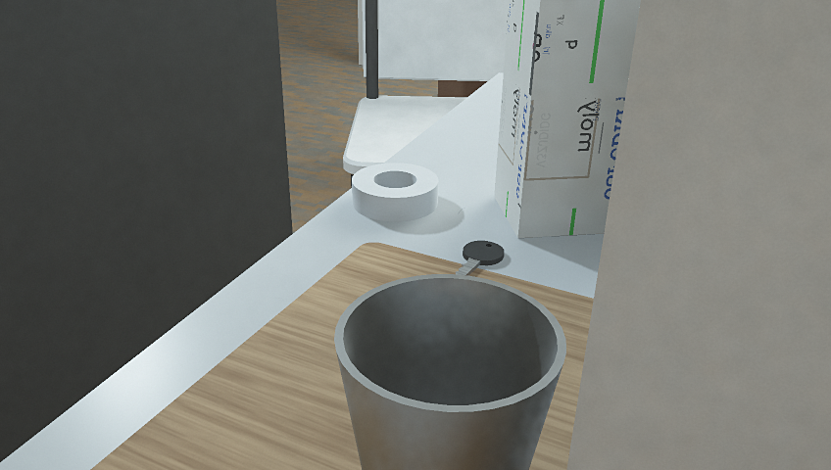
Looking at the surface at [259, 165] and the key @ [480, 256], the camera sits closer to the key @ [480, 256].
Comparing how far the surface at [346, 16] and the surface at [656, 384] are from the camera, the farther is the surface at [346, 16].
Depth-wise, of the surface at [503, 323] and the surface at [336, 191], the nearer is the surface at [503, 323].
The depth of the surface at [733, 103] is one hundred sixty-one millimetres.
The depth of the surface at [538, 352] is two hundred sixty-four millimetres.
